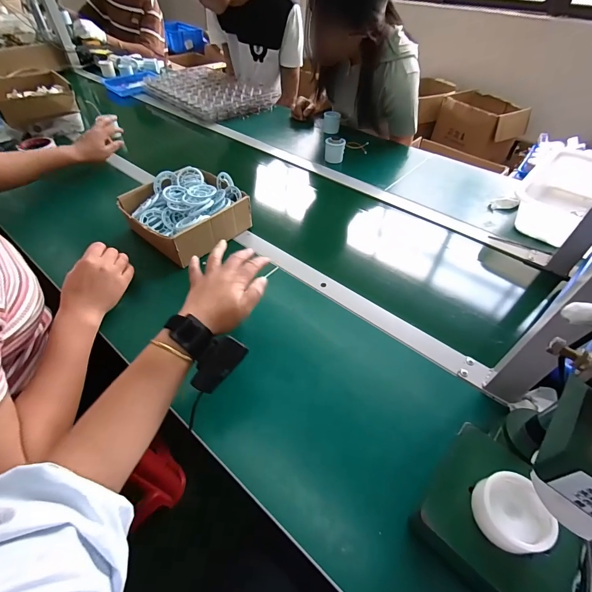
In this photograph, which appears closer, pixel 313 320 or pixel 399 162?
pixel 313 320

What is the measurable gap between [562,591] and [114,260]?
66.8cm

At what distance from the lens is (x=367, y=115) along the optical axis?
959 millimetres

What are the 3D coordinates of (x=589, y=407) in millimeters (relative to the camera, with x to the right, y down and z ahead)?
(167, 64, 181)

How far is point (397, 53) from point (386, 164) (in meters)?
0.283

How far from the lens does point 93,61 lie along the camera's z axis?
1.685 meters

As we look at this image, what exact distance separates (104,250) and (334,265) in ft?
3.186

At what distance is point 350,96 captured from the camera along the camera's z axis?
0.969 m

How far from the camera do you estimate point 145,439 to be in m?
0.341

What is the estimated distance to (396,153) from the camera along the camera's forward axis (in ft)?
3.518

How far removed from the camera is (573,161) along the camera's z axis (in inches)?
30.33

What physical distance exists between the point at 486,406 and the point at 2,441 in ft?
2.036

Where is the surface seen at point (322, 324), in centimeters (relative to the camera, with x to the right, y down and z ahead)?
(5.0, 5.4, 59.6)

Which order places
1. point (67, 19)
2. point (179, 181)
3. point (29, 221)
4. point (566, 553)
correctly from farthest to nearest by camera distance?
point (67, 19) > point (29, 221) > point (179, 181) > point (566, 553)

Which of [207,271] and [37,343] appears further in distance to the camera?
[37,343]

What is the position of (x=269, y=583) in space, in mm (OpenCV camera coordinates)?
(-36, 392, 434)

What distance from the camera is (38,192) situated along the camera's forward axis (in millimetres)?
845

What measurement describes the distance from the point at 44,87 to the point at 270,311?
3.540ft

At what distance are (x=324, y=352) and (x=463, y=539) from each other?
1.063 feet

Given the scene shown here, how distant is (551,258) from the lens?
0.632 m

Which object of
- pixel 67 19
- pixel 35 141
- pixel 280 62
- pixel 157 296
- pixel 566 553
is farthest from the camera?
pixel 67 19

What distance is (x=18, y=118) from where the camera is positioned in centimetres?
95.6
